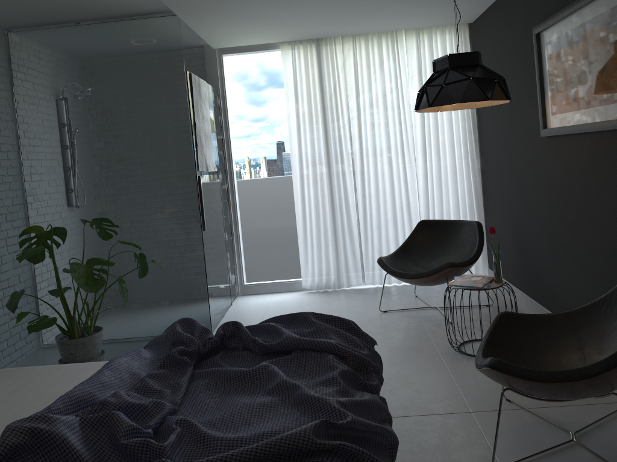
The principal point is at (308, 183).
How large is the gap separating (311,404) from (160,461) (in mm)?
489

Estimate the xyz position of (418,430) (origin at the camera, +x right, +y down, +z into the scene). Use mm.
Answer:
(519, 1168, 2514)

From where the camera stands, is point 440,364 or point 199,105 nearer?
point 440,364

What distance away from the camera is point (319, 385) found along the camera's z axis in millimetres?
1811

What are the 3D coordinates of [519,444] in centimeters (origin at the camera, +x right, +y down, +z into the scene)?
(92, 114, 232)

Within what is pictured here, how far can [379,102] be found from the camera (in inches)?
206

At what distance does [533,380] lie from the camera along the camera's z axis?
6.62 ft

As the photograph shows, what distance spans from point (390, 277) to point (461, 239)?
998mm

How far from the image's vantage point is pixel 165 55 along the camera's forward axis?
4.15 meters

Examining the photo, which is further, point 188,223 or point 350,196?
point 350,196

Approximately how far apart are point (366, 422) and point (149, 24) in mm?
3513

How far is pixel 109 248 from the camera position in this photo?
4244 mm

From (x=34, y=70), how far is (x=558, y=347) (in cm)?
410

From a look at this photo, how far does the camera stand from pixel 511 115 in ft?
13.8

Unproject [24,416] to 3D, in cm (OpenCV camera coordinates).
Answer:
(-109, 89, 204)

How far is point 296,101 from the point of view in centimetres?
518

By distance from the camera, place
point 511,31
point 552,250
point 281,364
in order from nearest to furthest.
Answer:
point 281,364
point 552,250
point 511,31

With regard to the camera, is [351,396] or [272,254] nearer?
[351,396]

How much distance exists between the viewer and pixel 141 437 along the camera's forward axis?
1576mm

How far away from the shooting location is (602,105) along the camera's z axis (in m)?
2.78

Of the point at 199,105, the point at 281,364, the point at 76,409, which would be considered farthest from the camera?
the point at 199,105

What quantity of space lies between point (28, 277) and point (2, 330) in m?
0.49

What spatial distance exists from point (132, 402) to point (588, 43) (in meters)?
2.79
